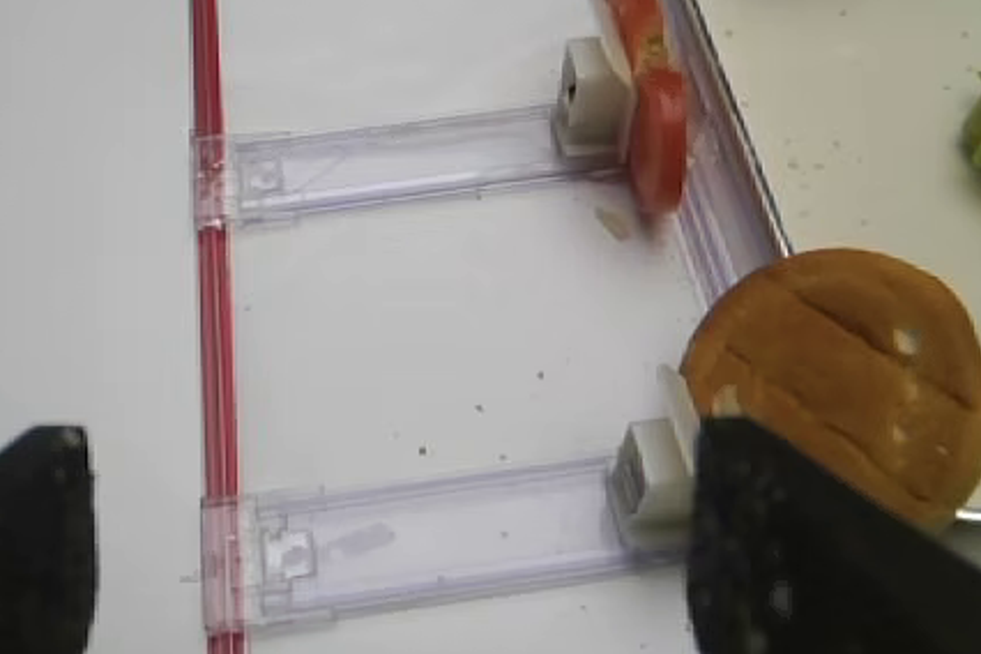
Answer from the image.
Should the end effector go left or right so it's aligned with the tomato slice at 662,118? Tell me briefly. -> Easy: right.
how far ahead of the gripper tips is the tomato slice at 662,118 along its axis
Give it in inches. Roughly is fine. Tell me briefly. -> 9 inches in the pointing direction.
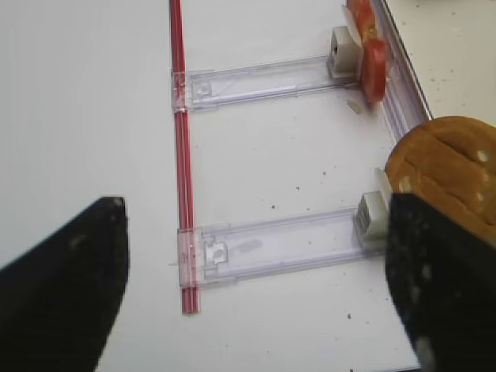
Should the end effector go left or right so it's aligned with the tomato slice at 374,64? Tell me briefly. -> Easy: right.
how far ahead of the gripper tips is the tomato slice at 374,64 along its axis
Give it in inches. Roughly is fine. Tell me briefly. -> 9 inches in the pointing direction.
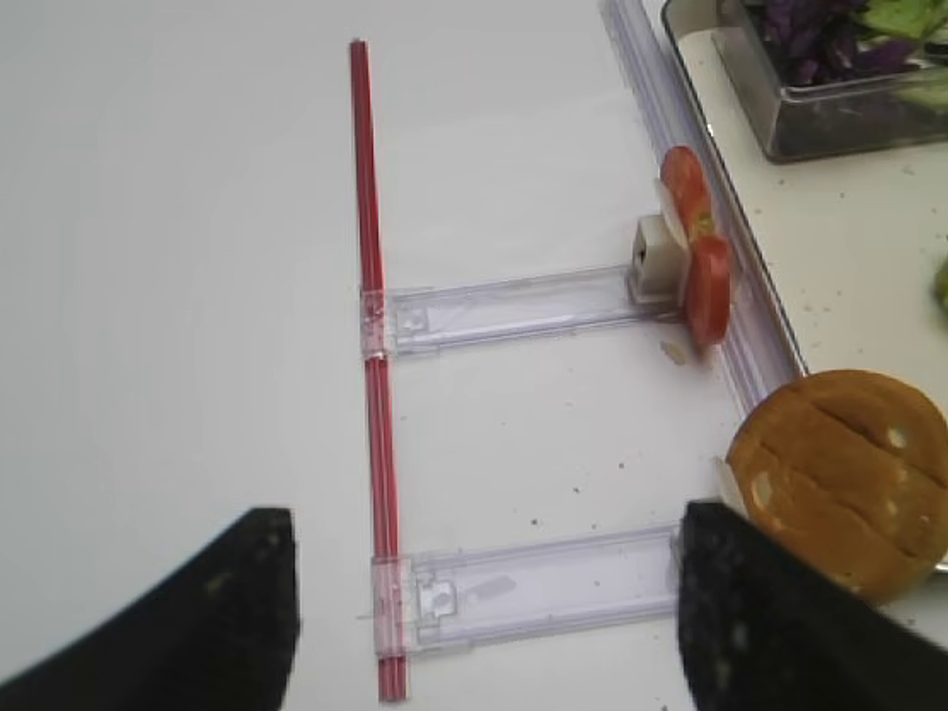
Should the end effector go left or right so it's aligned with the tomato slice at 706,306? Tell me briefly. -> Easy: right.
how far ahead of the gripper tips is the tomato slice at 706,306 along its axis
Give it in inches. Roughly is fine. Tell me briefly. -> 9 inches in the pointing direction.
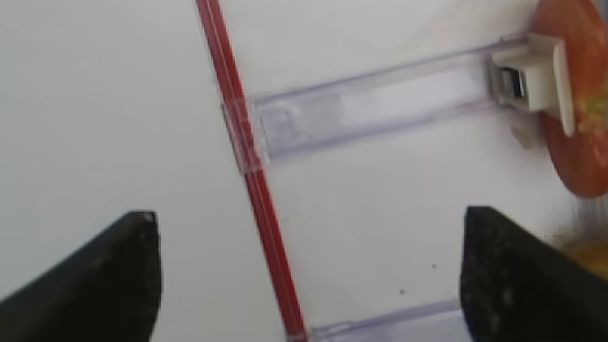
Should the end effector go left or right so it's aligned with the tomato slice at 584,157? Tell me briefly. -> Easy: right.
how far ahead of the gripper tips is the tomato slice at 584,157 along its axis
Give it in inches. Roughly is fine. Tell me briefly. -> 4 inches in the pointing direction.
